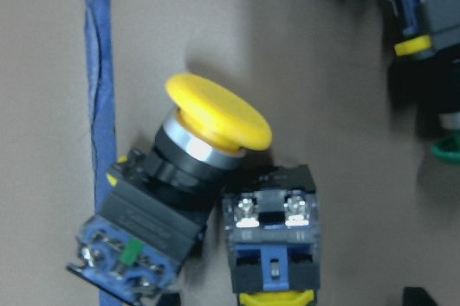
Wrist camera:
The span of the yellow-capped button at (215, 113) along its longest direction is 38 mm.
The yellow-capped button at (215, 113) appears at a camera distance of 121 mm.
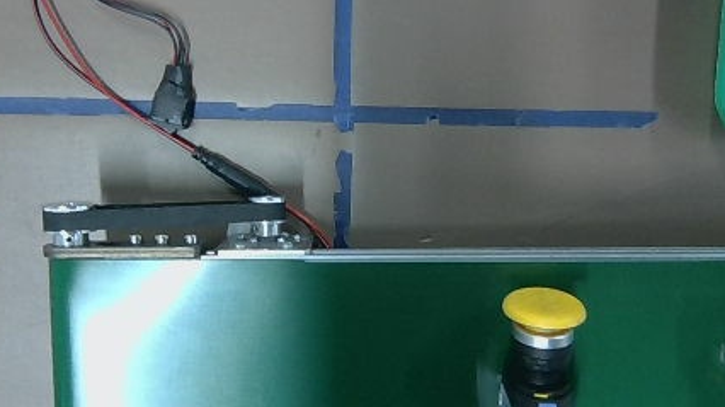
The yellow-capped button at (542, 309) appears at a camera distance of 394 mm.
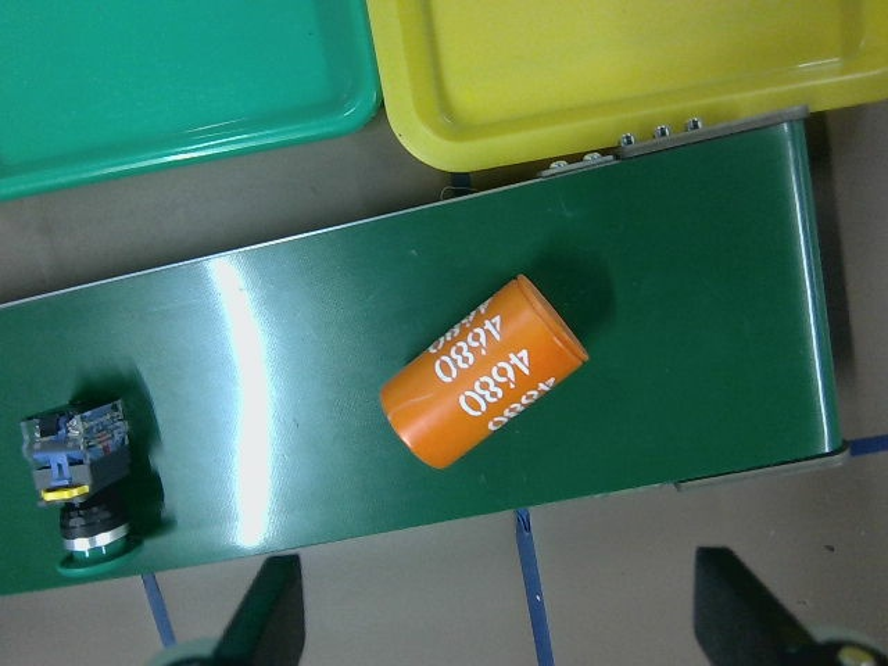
The plain orange cylinder at (507, 354) appears at a camera distance of 252 mm.
